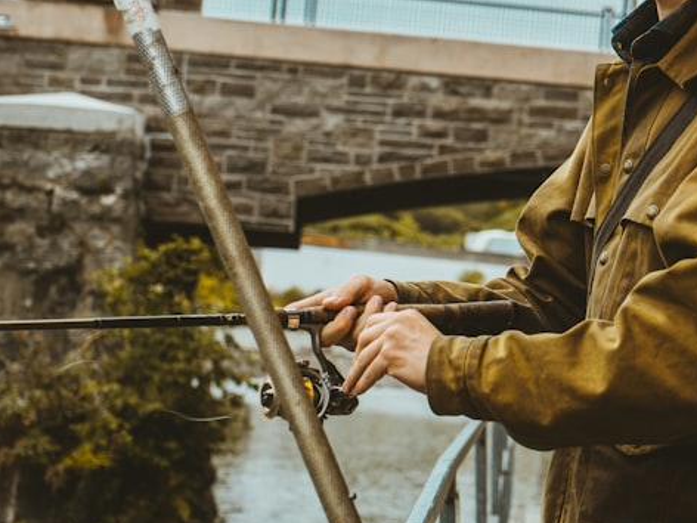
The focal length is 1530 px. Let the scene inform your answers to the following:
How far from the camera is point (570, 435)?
1609mm

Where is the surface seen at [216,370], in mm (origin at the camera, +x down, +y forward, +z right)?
(672, 9608, -818)

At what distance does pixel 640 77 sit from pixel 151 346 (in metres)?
7.76

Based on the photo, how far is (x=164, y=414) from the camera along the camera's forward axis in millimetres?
9540

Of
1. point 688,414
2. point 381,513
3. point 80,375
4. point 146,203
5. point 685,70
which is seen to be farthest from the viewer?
point 381,513

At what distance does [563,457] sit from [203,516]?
27.5 feet

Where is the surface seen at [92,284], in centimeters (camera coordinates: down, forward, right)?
(15, 1040, -171)

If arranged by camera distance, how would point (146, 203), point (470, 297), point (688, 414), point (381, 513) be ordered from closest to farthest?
point (688, 414)
point (470, 297)
point (146, 203)
point (381, 513)

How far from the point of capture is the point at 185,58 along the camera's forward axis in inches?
459

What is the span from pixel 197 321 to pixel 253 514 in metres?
12.9

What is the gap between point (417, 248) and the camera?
25.8 meters

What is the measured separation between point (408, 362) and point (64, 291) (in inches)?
360

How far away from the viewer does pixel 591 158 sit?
2.09 metres

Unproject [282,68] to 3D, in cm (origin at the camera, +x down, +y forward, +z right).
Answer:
(-146, 1163, -50)

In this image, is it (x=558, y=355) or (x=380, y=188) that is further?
(x=380, y=188)

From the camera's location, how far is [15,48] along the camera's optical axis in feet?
38.5

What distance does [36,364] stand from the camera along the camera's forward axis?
958 centimetres

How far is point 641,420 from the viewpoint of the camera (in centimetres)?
158

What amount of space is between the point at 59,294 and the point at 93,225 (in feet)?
1.74

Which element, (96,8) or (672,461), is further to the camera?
(96,8)

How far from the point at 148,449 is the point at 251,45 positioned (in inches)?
140

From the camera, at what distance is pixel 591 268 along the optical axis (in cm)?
200

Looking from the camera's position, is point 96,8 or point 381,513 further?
point 381,513
